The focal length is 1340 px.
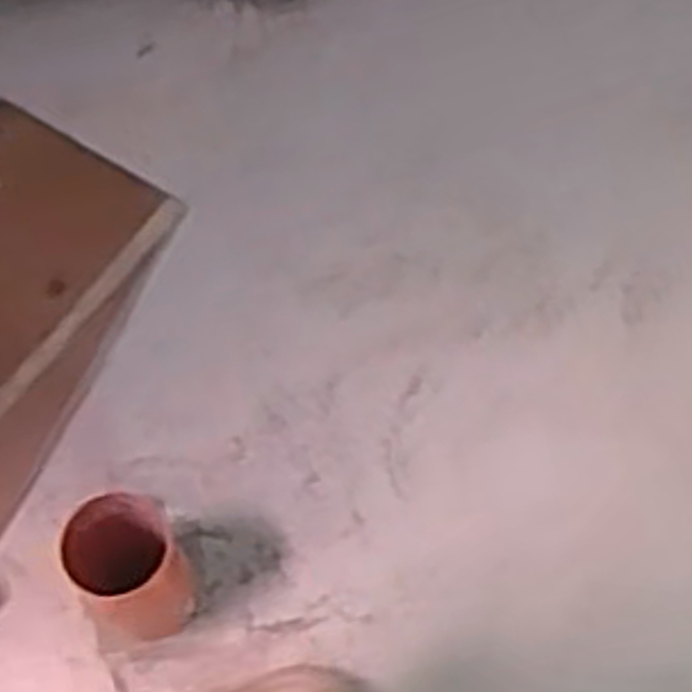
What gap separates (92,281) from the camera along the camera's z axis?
1616mm

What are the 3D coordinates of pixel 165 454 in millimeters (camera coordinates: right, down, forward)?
(-206, 125, 1535)

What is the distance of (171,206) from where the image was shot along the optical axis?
64.10 inches

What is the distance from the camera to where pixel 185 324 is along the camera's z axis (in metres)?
1.591

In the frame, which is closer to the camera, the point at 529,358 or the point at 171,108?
the point at 529,358

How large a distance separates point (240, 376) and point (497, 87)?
480 mm

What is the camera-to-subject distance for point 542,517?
1473 millimetres

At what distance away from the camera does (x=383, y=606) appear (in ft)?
4.777

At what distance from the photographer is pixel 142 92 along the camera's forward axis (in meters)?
1.701

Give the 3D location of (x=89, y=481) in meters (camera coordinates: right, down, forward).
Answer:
(-0.290, 0.155, 1.526)

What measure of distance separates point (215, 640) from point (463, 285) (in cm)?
49.9

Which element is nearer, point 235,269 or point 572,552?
point 572,552

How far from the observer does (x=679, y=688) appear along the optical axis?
1.362m

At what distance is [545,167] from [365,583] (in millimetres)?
555

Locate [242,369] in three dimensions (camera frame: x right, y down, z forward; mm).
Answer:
(-119, 30, 1565)

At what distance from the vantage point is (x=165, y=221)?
1627mm

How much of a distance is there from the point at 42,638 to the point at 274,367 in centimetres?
40.1

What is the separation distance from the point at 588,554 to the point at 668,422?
7.11 inches

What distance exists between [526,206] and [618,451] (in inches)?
12.84

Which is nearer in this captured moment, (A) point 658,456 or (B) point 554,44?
(A) point 658,456

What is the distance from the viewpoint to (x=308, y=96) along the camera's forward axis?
167.9 cm
